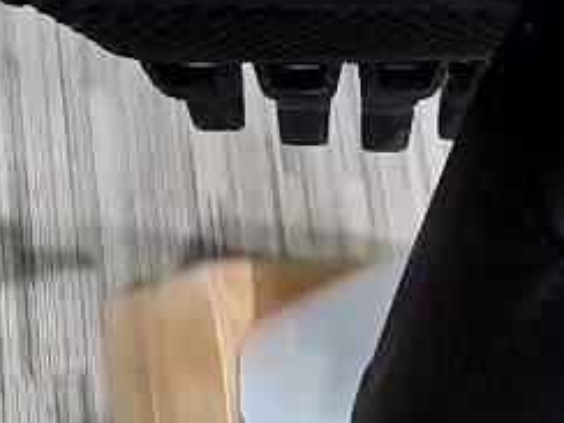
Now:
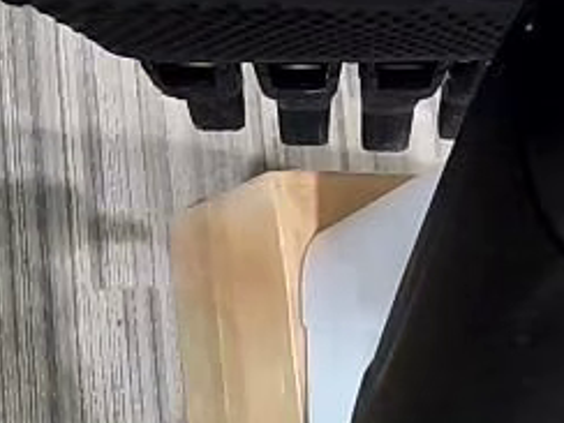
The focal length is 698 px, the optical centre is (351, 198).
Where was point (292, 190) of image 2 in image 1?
[228, 279]
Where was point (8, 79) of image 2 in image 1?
out of view
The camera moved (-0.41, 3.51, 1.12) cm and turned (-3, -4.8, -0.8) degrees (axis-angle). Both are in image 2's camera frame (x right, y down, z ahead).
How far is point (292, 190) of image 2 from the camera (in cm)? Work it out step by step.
Match in image 1: (228, 279)
Lens distortion: small
With the camera's turn undone = (228, 279) rotated by (3, 4.8, 0.8) degrees = (287, 240)
Parallax in y = 240 - 190 = 50 px
Pixels from centre = 240 - 198 = 42 px
Depth = (focal length * move down - pixels from centre * move ahead) / parallax = (698 * 3.51 - 42 * 1.12) / 50 = (2449.98 - 47.04) / 50 = 2402.94 / 50 = 48.1 cm
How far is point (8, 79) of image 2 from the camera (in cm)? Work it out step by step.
Match in image 1: out of view, so can't triangulate
Estimated depth ≈ 54.5 cm
